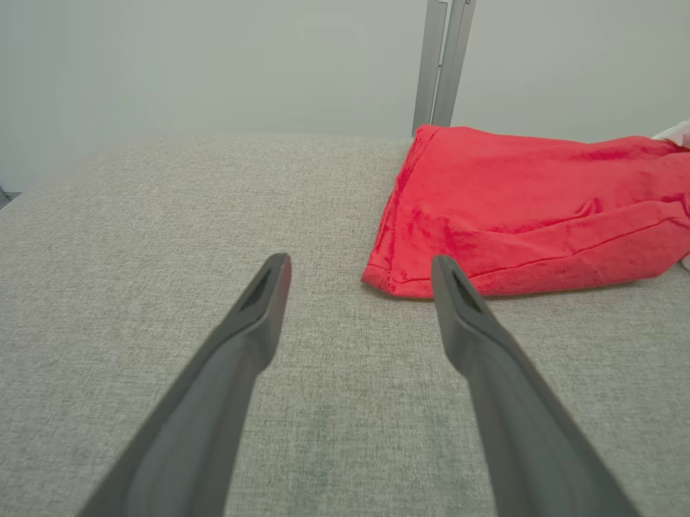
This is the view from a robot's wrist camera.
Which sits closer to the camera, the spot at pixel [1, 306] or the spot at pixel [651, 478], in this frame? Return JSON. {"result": "spot at pixel [651, 478]"}
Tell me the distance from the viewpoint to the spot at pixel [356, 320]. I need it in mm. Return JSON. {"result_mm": 184}
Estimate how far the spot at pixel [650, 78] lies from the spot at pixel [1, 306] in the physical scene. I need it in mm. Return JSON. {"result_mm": 906}
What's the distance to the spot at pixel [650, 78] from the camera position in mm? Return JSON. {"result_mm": 589}
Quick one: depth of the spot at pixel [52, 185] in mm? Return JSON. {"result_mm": 314}
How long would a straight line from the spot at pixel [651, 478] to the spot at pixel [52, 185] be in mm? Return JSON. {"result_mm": 453}
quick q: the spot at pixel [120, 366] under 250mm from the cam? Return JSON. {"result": true}
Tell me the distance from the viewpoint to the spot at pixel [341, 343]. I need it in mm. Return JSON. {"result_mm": 175}
